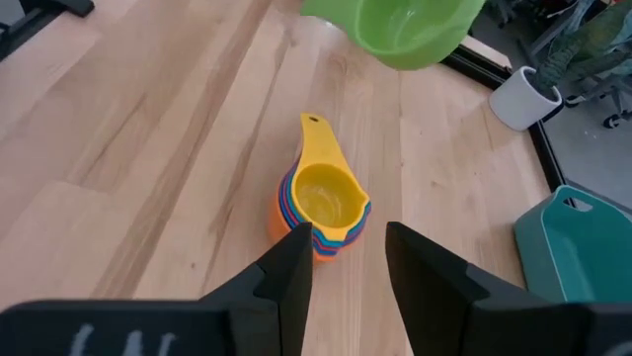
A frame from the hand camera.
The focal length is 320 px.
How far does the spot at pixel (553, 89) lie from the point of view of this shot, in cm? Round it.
55

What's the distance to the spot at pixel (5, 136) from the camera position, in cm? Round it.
25

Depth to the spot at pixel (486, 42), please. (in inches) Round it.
115

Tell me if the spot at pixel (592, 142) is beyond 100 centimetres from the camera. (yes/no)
Yes.

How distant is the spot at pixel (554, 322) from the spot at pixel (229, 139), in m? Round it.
0.32

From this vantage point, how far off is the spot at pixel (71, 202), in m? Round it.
0.24

